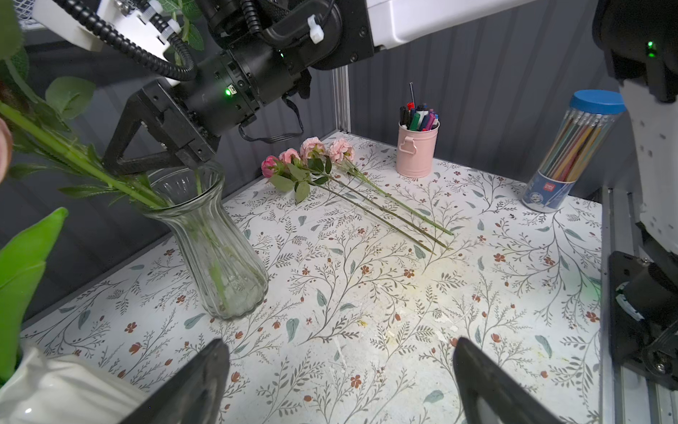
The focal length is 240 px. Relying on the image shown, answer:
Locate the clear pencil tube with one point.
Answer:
(568, 153)

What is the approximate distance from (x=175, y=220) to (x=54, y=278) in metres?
0.40

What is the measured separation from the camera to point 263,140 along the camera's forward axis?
0.65 m

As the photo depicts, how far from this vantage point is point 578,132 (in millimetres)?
398

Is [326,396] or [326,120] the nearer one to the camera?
[326,396]

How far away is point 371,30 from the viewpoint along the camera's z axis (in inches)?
7.21

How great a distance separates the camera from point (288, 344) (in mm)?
344

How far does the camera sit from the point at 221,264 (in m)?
0.31

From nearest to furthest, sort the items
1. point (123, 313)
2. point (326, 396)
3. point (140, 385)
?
point (326, 396) → point (140, 385) → point (123, 313)

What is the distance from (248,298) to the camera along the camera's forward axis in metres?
0.36

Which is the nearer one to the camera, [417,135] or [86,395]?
[86,395]

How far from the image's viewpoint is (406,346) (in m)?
0.33

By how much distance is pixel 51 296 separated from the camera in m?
0.44

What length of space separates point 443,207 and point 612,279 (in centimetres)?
27.2

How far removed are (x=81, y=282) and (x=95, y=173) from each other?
1.337 ft

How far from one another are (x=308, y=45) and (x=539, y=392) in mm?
425

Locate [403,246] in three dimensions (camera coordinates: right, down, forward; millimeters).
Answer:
(122, 62, 458)

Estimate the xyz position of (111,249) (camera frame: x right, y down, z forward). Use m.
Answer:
(-0.462, 0.072, 0.489)
